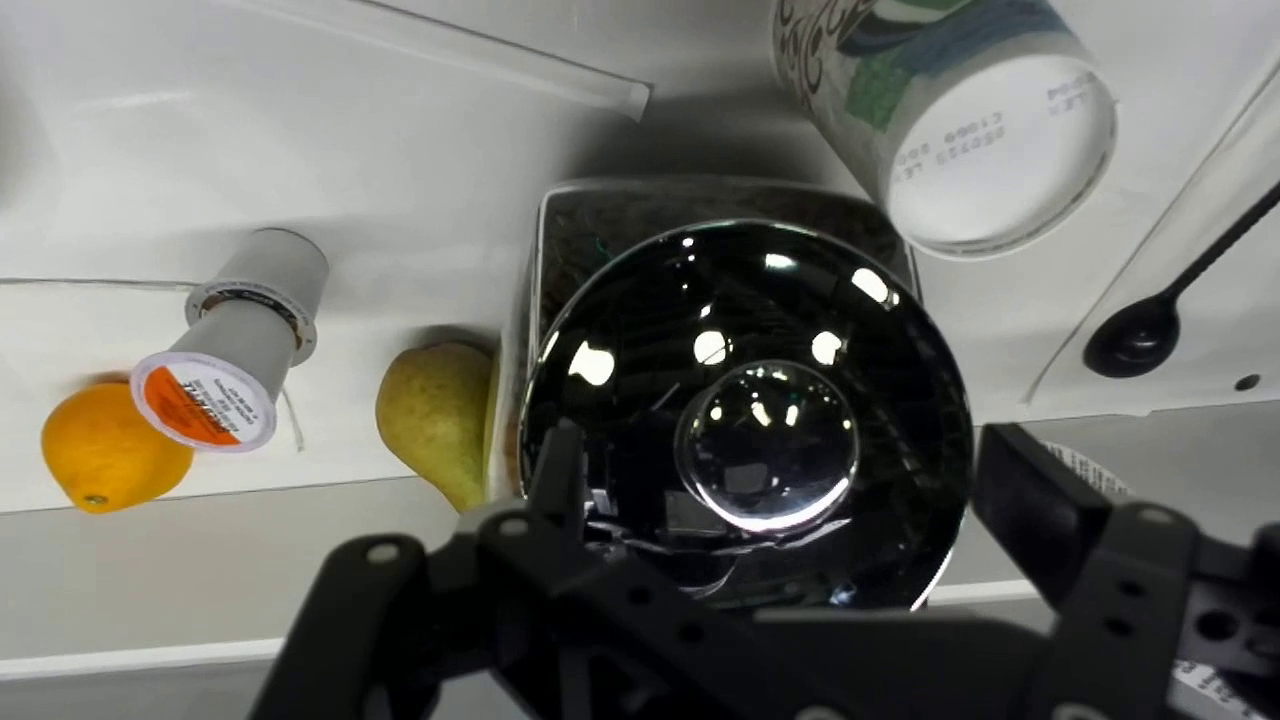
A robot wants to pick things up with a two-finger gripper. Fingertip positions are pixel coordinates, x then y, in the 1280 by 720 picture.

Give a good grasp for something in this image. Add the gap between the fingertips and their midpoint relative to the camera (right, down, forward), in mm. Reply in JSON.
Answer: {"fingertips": [[132, 311], [322, 391]], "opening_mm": 73, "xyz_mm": [-164, -5, 293]}

